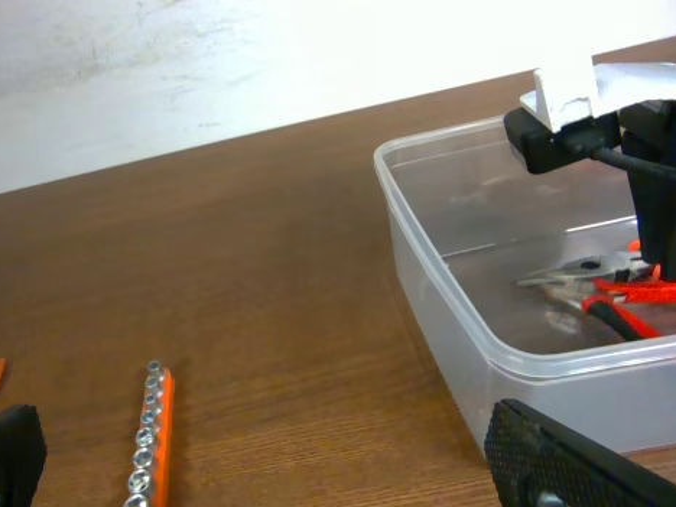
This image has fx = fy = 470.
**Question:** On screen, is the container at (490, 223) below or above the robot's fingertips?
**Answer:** The container at (490, 223) appears above the robot's fingertips in the 2D image.

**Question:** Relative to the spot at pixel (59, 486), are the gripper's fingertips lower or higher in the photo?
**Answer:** The gripper's fingertips are higher in the photo.

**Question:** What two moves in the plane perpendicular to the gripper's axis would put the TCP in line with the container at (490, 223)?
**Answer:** The gripper should go 0.158 m right and 0.051 m down.

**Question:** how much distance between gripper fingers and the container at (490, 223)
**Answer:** The gap is 0.294 m.

